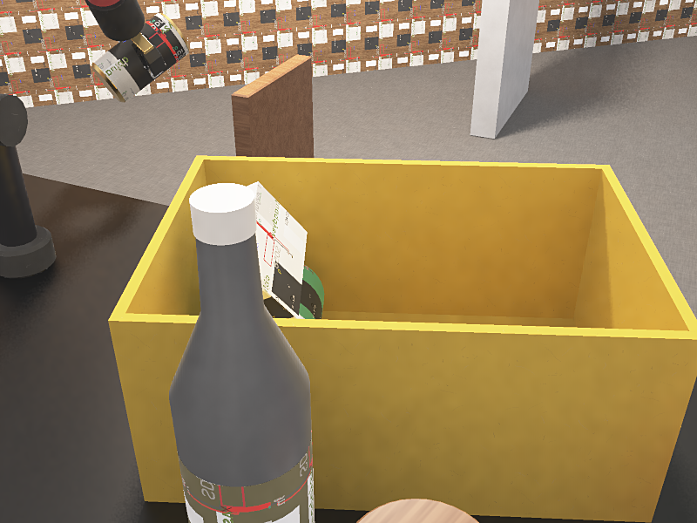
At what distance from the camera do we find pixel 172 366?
513 millimetres

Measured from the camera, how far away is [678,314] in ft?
1.66

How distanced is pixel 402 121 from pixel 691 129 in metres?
1.06

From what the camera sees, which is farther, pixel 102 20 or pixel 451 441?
pixel 102 20

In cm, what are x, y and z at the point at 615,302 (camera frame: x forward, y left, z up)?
(64.2, -22.3, -3.4)

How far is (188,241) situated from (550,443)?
33.8 centimetres

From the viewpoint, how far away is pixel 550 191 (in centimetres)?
70.8

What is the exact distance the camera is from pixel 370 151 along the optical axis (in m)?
2.67

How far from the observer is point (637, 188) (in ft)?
7.94

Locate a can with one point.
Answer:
(128,64)

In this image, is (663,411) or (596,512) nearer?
(663,411)

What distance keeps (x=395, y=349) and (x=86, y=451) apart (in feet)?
0.97

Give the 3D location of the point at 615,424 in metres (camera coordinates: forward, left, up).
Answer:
(0.521, -0.181, -0.111)

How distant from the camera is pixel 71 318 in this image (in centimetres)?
78.5

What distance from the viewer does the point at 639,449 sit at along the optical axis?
1.743 feet

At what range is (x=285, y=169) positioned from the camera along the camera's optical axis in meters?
0.71

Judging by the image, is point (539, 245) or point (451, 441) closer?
point (451, 441)

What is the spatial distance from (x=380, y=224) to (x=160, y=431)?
0.29 metres
